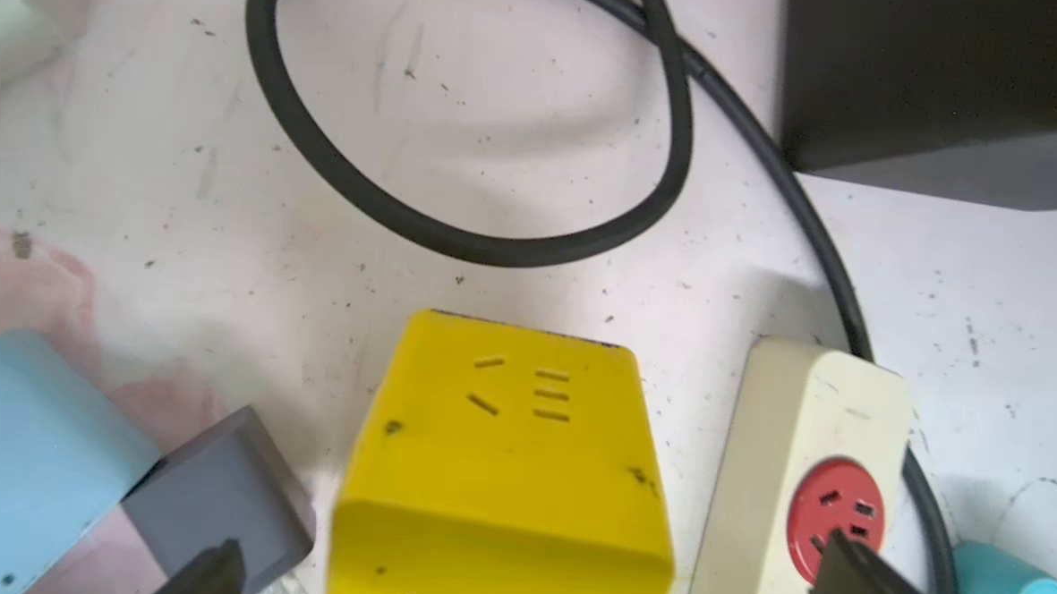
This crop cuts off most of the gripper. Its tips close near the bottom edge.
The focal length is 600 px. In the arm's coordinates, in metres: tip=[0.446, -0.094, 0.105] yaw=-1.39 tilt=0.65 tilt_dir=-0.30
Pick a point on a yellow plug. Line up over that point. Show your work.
Yellow plug: pixel (500, 529)
Spot straight below the gripper: (534, 581)
Error right in the image ~ -0.007 m
Error up in the image ~ 0.010 m
Image right, in the arm's axes = (cos(yaw), sin(yaw)) = (cos(-1.39), sin(-1.39)) = (0.180, -0.984)
Image up, in the arm's axes = (-sin(yaw), cos(yaw)) = (0.984, 0.180)
Move = error right * image right + error up * image up = -0.007 * (0.180, -0.984) + 0.010 * (0.984, 0.180) = (0.009, 0.009) m
Goal = tip + move = (0.446, -0.094) + (0.009, 0.009) = (0.455, -0.085) m
Length of the move = sqrt(0.009**2 + 0.009**2) = 0.013 m
Already lined up (within 0.02 m)? 0.013 < 0.02, so yes
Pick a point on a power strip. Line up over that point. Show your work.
Power strip: pixel (810, 472)
Spot straight below the gripper: (534, 581)
Error right in the image ~ 0.110 m
Error up in the image ~ -0.008 m (measured parallel to the ground, though from here the point appears above the landing spot)
Image right, in the arm's axes = (cos(yaw), sin(yaw)) = (cos(-1.39), sin(-1.39)) = (0.180, -0.984)
Image up, in the arm's axes = (-sin(yaw), cos(yaw)) = (0.984, 0.180)
Move = error right * image right + error up * image up = 0.110 * (0.180, -0.984) + (-0.008) * (0.984, 0.180) = (0.012, -0.110) m
Goal = tip + move = (0.446, -0.094) + (0.012, -0.110) = (0.458, -0.204) m
Length of the move = sqrt(0.012**2 + (-0.110)**2) = 0.111 m
Already lined up (within 0.02 m)? 0.111 >= 0.02, so no
